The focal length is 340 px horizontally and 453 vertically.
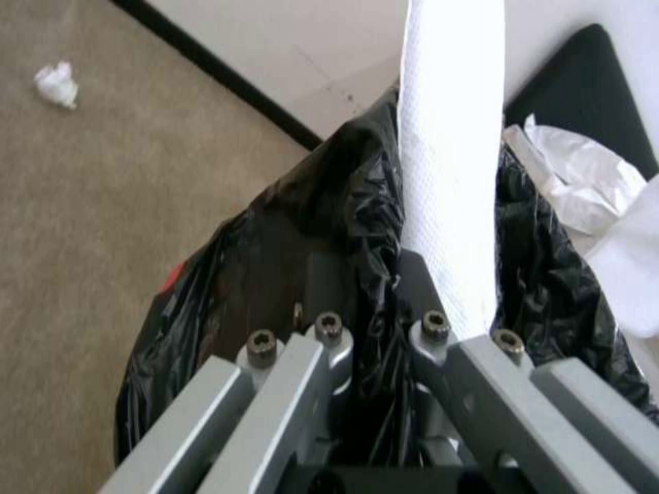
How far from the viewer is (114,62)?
27.37 inches

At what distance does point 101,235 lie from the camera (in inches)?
19.86

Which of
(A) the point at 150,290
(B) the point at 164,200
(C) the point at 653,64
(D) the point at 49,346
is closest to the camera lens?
(D) the point at 49,346

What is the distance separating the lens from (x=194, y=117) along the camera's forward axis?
77.6 centimetres

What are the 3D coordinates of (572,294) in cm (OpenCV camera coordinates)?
(14.8, 2.2, 20.0)

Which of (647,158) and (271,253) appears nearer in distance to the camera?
(271,253)

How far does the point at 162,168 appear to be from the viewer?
0.641 meters

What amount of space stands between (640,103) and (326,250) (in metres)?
1.724

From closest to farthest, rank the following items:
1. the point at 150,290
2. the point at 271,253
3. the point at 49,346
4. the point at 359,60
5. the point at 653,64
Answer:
1. the point at 271,253
2. the point at 49,346
3. the point at 150,290
4. the point at 359,60
5. the point at 653,64

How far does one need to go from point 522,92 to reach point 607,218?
486 mm

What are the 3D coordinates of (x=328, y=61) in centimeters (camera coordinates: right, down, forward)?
(0.2, -41.6, 100.6)

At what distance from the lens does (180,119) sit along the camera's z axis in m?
0.738

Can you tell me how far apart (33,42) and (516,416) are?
833 millimetres

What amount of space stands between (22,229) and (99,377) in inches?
7.17

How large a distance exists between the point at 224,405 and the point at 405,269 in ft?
0.209

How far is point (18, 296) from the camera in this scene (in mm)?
409

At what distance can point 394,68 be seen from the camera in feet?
3.436

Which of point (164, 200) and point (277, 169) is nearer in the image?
point (164, 200)

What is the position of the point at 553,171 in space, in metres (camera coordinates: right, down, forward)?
(0.779, -0.190, 1.143)

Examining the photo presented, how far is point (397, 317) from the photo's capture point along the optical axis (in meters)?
0.098

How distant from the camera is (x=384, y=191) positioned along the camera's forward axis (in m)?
0.113

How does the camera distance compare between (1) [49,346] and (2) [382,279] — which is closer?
(2) [382,279]

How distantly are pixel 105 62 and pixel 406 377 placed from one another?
0.812 meters
